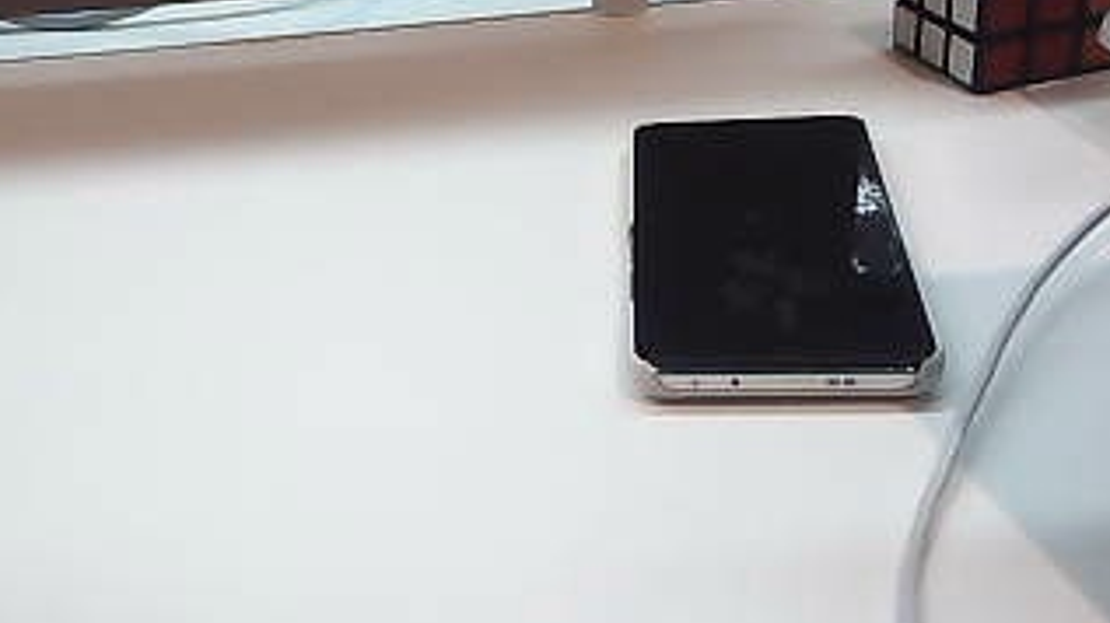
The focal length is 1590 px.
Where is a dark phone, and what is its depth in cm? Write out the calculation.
Location: (779, 288)
Edge pixels: (635, 255), (905, 255)
Size in pixels = 905 - 635 = 270 px
Actual size: about 7.5 cm
Distance = focal length * actual size / size in pixels = 1590 * 7.5 / 270 = 44.2 cm
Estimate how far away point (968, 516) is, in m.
0.370
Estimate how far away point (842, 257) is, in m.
0.453
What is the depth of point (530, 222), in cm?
51.7
